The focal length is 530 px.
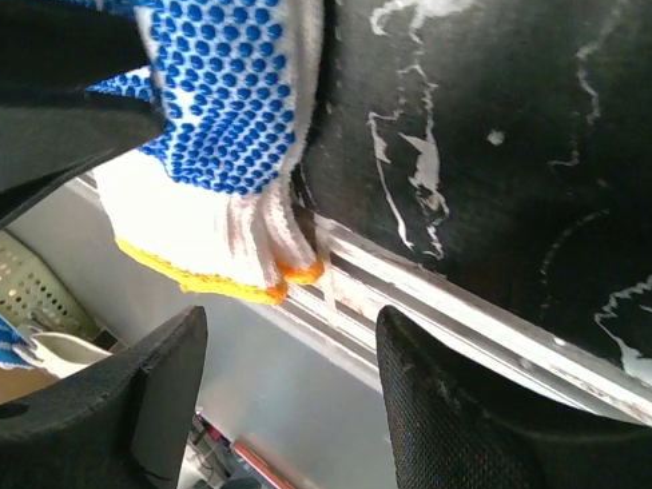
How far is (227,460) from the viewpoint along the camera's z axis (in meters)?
0.96

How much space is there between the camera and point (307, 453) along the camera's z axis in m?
0.44

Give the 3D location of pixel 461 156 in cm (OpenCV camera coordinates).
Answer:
(2.9, -1.9, 11.4)

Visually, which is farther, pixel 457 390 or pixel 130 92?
pixel 130 92

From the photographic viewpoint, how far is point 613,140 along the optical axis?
91 millimetres

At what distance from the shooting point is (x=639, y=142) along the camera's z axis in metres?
0.09

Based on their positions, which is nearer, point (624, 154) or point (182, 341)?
point (624, 154)

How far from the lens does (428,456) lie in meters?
0.09

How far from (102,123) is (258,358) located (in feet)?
0.79

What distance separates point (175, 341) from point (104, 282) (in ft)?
1.47

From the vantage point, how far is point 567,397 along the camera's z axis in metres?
0.15

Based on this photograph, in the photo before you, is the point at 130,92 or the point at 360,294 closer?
the point at 130,92

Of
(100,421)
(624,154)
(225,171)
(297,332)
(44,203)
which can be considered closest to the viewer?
(100,421)

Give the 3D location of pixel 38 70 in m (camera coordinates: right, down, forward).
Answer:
(-0.069, -0.042, 0.121)

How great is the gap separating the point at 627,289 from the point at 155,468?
0.326ft

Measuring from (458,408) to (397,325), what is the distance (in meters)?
0.05

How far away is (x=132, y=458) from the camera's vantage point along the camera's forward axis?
8.0 cm

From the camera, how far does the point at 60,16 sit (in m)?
0.12

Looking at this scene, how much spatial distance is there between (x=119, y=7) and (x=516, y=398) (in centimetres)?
12.8

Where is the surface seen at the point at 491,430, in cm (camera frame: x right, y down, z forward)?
(2.0, 2.2, 6.4)

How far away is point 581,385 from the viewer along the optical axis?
0.14 meters

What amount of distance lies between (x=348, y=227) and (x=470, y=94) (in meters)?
0.07

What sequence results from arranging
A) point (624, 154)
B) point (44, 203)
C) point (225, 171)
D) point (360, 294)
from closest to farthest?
point (624, 154), point (225, 171), point (360, 294), point (44, 203)
